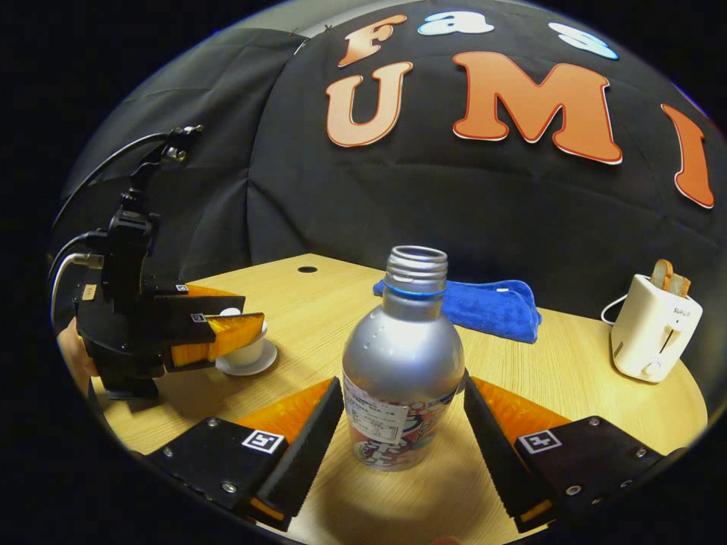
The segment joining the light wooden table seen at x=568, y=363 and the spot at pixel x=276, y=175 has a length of 962 millimetres.
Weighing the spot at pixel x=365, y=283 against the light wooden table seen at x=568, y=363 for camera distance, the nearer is the light wooden table seen at x=568, y=363.
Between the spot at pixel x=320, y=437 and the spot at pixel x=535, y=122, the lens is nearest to the spot at pixel x=320, y=437.
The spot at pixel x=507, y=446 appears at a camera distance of 59 millimetres.
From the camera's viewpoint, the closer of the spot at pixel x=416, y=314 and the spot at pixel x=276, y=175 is the spot at pixel x=416, y=314.
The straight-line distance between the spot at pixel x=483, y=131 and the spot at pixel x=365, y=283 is 450 millimetres.
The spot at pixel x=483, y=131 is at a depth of 349 millimetres.
